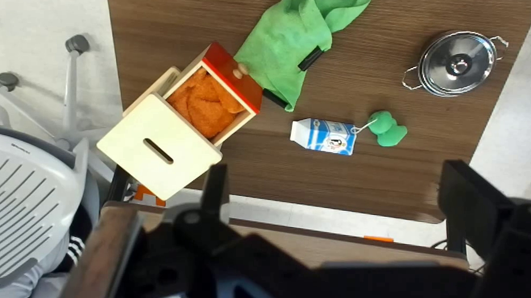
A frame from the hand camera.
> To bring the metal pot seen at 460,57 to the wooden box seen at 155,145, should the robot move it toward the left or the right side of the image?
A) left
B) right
A)
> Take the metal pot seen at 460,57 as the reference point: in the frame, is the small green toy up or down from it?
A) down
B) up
A)
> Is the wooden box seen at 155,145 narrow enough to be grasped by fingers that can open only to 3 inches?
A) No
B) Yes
A)
